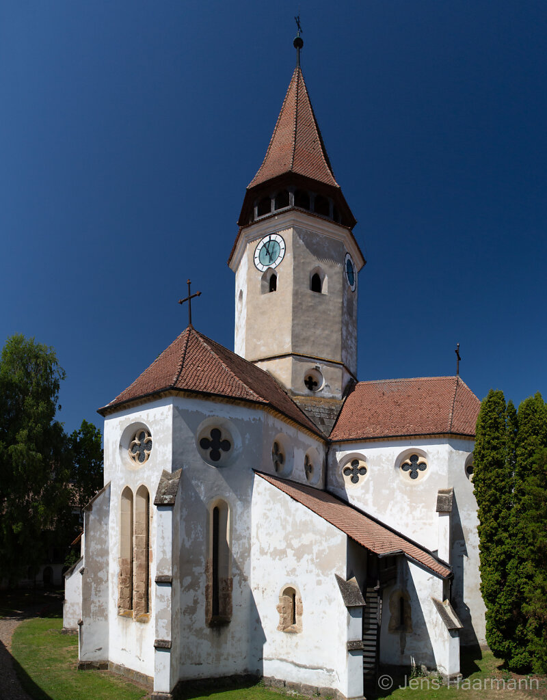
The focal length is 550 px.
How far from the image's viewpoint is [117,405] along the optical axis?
18453mm

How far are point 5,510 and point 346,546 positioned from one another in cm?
2039

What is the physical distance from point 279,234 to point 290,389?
751 cm

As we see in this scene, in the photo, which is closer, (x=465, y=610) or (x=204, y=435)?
(x=204, y=435)

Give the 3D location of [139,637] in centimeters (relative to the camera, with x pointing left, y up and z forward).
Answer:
(397, -853, 1628)

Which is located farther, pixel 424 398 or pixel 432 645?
pixel 424 398

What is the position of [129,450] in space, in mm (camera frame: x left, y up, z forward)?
(4764, -3338, 18156)

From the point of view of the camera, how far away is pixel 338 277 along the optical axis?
2666 centimetres

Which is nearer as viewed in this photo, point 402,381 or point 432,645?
point 432,645

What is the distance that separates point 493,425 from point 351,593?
300 inches

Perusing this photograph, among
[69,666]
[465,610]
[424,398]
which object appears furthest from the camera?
[424,398]

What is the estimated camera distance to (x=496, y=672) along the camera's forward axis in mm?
17500

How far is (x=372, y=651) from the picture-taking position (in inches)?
644

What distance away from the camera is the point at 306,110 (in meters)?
30.9

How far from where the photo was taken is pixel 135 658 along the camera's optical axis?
53.3 feet

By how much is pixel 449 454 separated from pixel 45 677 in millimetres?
15846

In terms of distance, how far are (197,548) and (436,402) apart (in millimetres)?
12734

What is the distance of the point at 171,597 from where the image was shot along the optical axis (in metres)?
14.6

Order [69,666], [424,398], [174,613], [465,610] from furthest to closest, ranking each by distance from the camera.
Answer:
[424,398]
[465,610]
[69,666]
[174,613]

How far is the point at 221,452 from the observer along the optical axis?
57.4 feet

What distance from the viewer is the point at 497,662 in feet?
60.9

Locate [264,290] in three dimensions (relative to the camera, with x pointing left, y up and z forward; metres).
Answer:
(0.45, 2.89, 26.48)

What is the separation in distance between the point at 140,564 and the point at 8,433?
16.1 meters
